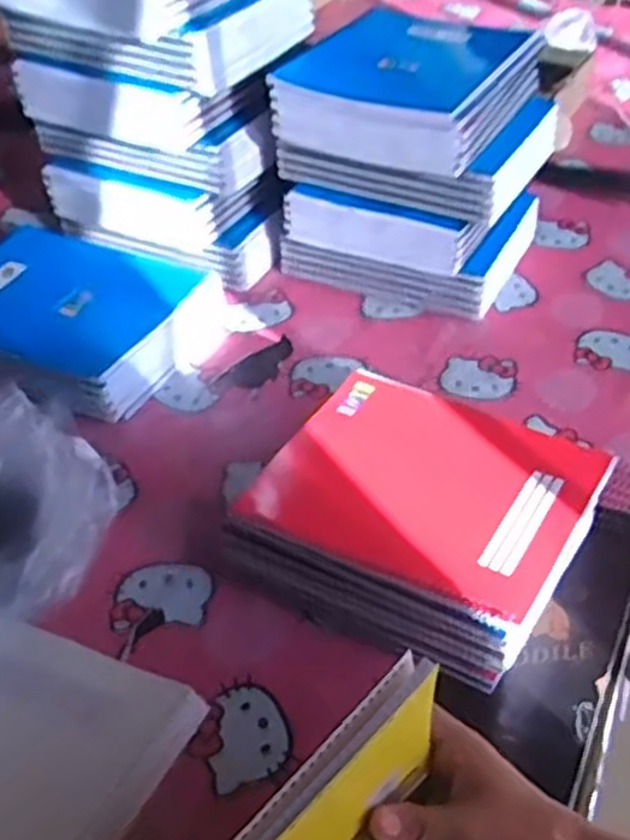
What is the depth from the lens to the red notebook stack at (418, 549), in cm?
76.3
